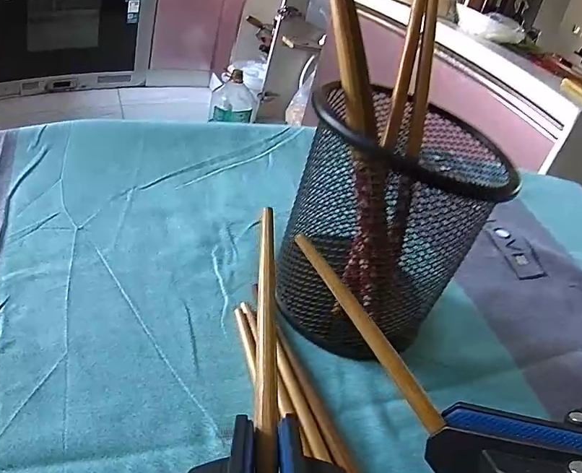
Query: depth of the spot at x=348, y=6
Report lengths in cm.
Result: 17.7 centimeters
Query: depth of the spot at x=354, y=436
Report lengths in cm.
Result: 15.9 centimeters
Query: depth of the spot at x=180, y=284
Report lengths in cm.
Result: 19.9 centimeters
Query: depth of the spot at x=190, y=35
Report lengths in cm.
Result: 208.0 centimeters
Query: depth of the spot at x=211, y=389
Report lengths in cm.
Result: 16.1 centimeters
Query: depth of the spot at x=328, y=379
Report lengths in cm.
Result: 17.9 centimeters
